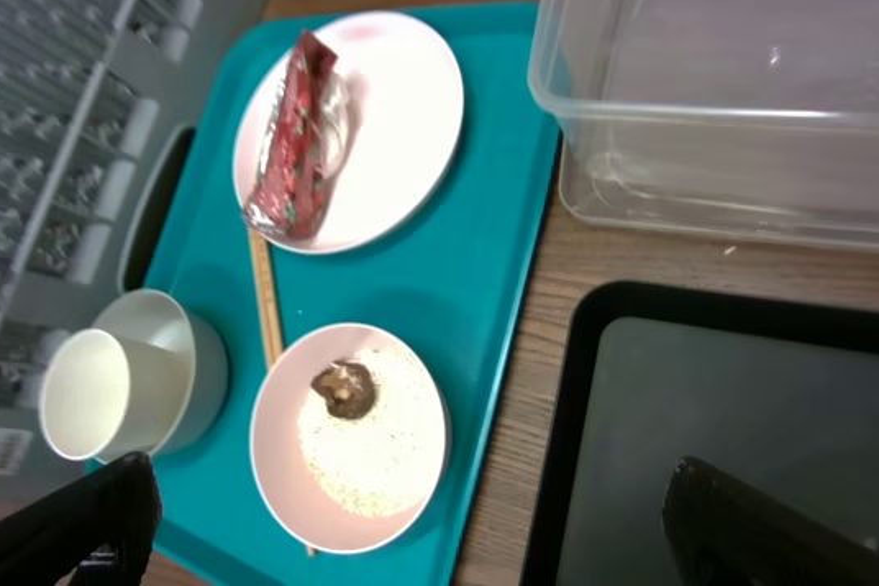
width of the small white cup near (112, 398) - 85 millimeters.
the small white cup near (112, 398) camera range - 307 millimeters.
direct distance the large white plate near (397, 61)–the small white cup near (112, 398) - 292 millimeters.
